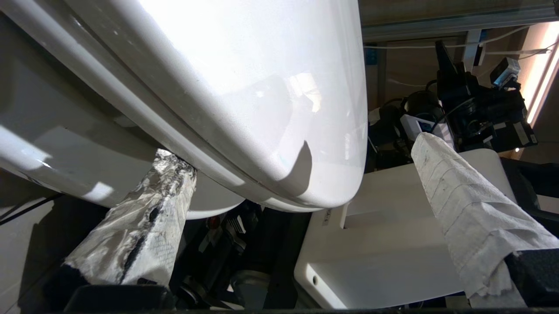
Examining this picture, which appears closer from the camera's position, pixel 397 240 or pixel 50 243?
pixel 397 240

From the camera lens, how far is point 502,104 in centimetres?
52.0

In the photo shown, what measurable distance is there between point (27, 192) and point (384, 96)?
46.73 inches

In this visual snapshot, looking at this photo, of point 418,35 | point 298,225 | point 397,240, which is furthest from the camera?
point 418,35

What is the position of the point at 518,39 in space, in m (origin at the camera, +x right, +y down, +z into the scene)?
(0.940, -0.482, 1.106)

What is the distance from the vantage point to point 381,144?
0.625m

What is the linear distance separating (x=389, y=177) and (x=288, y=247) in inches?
7.09

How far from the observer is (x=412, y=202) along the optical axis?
0.357 meters

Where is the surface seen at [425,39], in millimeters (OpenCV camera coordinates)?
(534, -451, 1033)

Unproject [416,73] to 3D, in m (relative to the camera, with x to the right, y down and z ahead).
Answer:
(0.542, -0.352, 1.115)

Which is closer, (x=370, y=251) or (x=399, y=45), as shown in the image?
(x=370, y=251)

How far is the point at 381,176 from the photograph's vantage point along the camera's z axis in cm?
42.7

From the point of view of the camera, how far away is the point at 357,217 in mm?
394

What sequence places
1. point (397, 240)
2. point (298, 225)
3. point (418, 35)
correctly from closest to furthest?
1. point (397, 240)
2. point (298, 225)
3. point (418, 35)

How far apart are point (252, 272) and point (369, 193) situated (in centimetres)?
22.1

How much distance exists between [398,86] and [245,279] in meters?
1.028

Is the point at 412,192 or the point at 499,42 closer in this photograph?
the point at 412,192

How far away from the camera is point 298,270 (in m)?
0.371

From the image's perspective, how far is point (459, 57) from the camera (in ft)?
3.323

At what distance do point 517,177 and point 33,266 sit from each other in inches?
27.79

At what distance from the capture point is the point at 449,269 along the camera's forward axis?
0.311 meters

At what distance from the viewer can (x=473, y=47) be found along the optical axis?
3.248ft

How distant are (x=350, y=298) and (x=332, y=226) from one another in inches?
3.96
